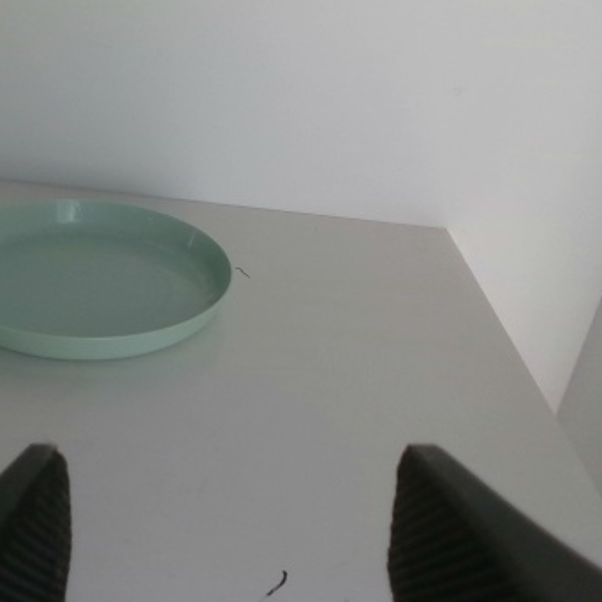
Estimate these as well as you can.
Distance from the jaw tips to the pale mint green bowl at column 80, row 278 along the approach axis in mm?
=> 370 millimetres
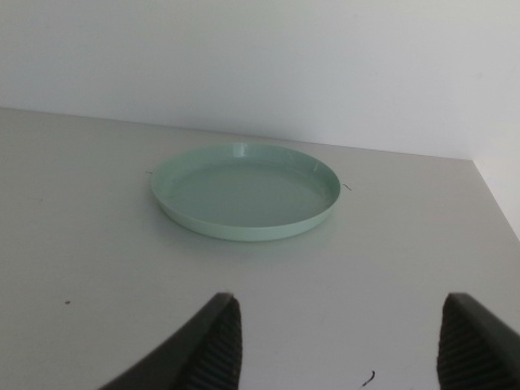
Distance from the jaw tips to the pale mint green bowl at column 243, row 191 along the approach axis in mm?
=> 369 millimetres
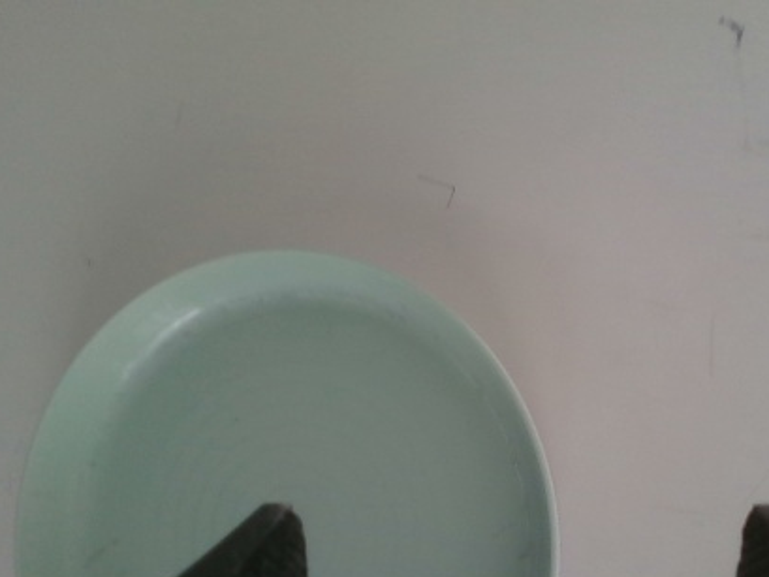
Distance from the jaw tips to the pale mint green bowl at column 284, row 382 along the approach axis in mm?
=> 172 millimetres
